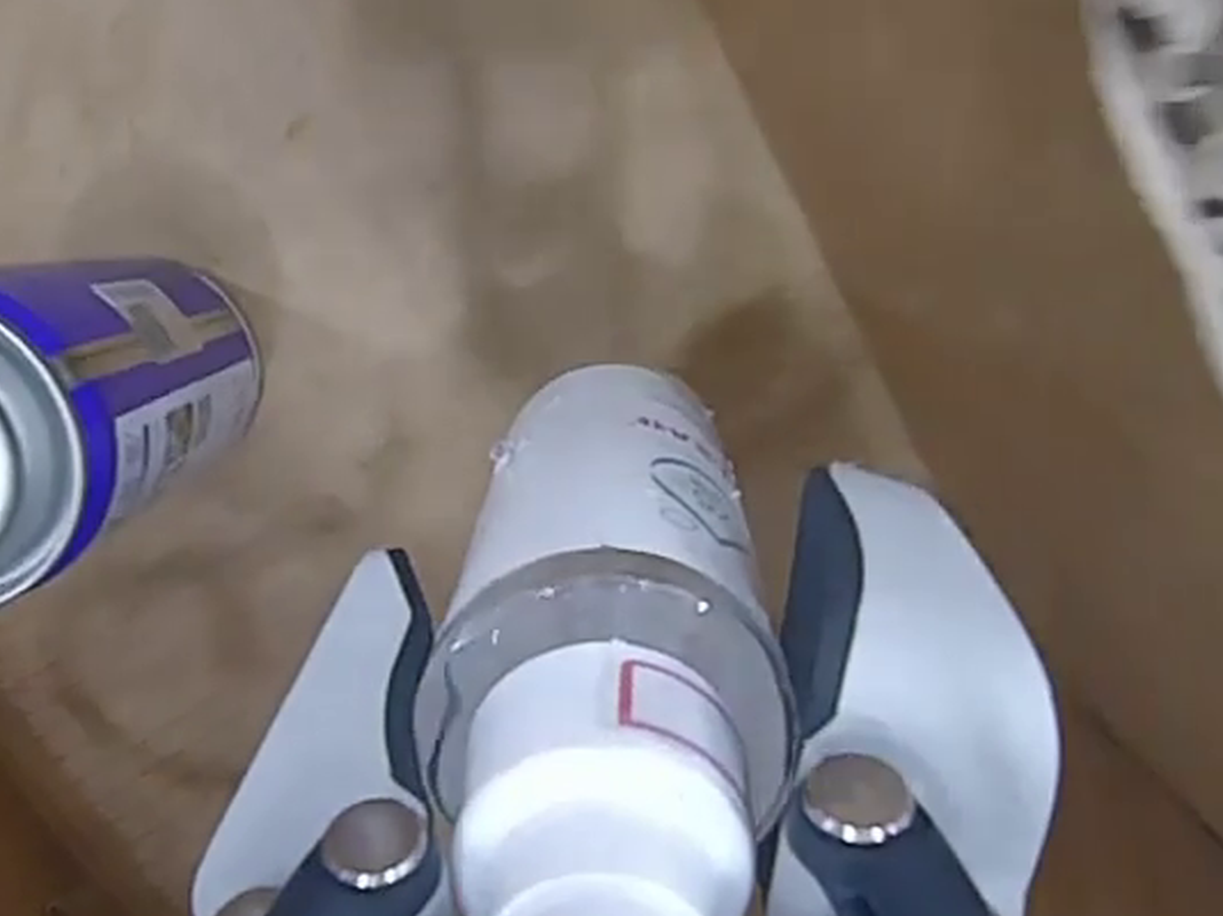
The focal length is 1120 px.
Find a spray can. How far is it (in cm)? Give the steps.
Location: (605, 708)
Edges: (447, 813), (791, 759)
Size in the image = √((791 − 447)² + (813 − 759)²) = 348 px
True size ≈ 3.0 cm
Distance = focal length × true size ÷ size in the image = 1120 × 3.0 ÷ 348 = 9.7 cm
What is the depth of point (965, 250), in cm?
16.0
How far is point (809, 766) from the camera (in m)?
0.10
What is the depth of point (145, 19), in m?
0.21
